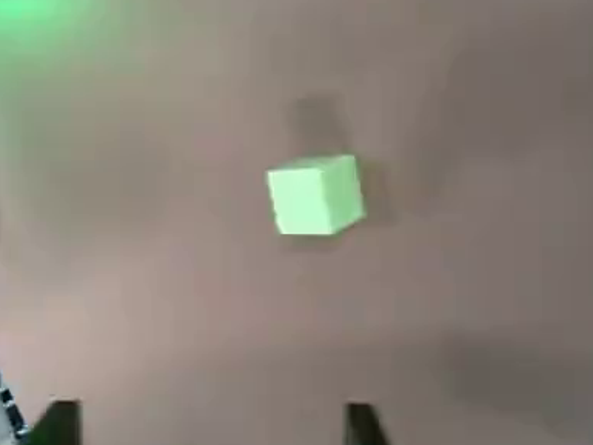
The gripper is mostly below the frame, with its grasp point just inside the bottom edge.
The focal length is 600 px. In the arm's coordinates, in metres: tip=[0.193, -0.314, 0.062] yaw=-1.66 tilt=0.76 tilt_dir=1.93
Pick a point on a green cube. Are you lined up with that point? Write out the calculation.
Green cube: pixel (316, 194)
Going straight down, the gripper lands at: (354, 314)
Gap right in the picture ≈ -0.006 m
Gap up in the picture ≈ 0.048 m
Picture right, in the arm's axes = (cos(yaw), sin(yaw)) = (cos(-1.66), sin(-1.66)) = (-0.089, -0.996)
Picture up, in the arm's axes = (-sin(yaw), cos(yaw)) = (0.996, -0.089)
Move = gap right * picture right + gap up * picture up = -0.006 * (-0.089, -0.996) + 0.048 * (0.996, -0.089) = (0.048, 0.002) m
Goal = tip + move = (0.193, -0.314) + (0.048, 0.002) = (0.241, -0.312) m
Distance to move = sqrt(0.048^2 + 0.002^2) = 0.048 m
Lined up (within 0.02 m)? 0.048 >= 0.02, so no
